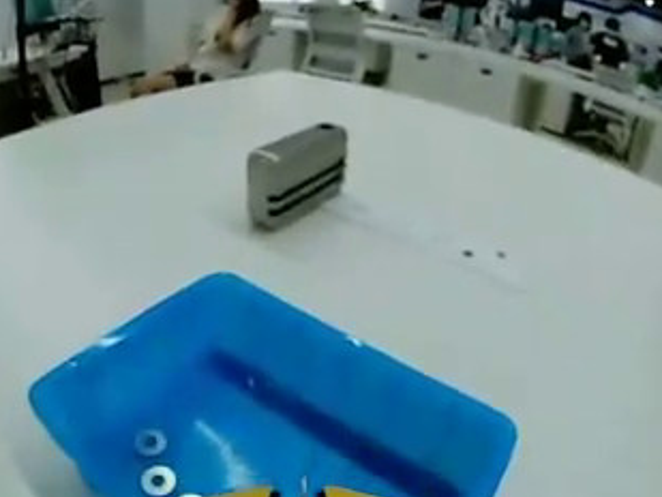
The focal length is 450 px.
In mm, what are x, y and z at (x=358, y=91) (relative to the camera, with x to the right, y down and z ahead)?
(64, -340, 940)

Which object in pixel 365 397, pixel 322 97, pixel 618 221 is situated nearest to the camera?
pixel 365 397

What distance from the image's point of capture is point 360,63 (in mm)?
2758

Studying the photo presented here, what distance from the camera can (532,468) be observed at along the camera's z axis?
0.661 ft

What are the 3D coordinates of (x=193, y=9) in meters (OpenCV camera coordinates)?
(-1.205, -2.207, 3.608)

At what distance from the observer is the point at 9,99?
1951 millimetres

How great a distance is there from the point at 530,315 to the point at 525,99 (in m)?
2.581

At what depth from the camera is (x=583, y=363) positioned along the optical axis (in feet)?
0.898

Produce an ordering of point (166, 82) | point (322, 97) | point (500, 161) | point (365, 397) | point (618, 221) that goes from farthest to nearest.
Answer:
point (166, 82) > point (322, 97) > point (500, 161) > point (618, 221) > point (365, 397)

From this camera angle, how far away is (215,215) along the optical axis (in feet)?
1.301

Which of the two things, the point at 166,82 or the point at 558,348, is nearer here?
the point at 558,348

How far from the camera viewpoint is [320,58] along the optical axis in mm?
2892

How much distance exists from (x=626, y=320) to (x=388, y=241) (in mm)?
220

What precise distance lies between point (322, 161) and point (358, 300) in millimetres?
146

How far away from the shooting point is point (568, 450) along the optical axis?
21.1cm

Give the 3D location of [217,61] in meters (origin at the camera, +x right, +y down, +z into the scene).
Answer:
(-0.567, -0.973, 2.147)

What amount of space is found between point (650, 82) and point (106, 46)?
5.785 metres

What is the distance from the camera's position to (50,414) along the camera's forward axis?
0.143 m

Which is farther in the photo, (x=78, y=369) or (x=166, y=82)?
(x=166, y=82)

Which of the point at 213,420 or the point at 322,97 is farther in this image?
the point at 322,97

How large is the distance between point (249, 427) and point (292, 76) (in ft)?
3.147

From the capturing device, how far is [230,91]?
837mm

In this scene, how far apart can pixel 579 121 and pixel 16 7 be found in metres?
4.738
